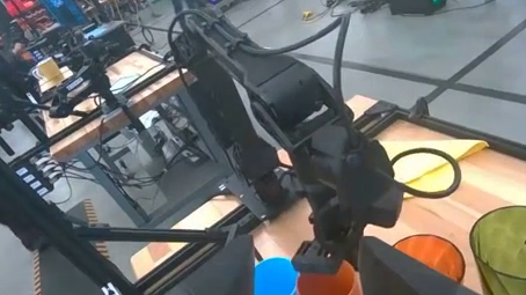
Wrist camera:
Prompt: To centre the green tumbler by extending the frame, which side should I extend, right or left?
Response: right

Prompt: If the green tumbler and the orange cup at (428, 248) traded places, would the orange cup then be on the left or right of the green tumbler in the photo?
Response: right

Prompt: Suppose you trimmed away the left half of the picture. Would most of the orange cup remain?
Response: yes

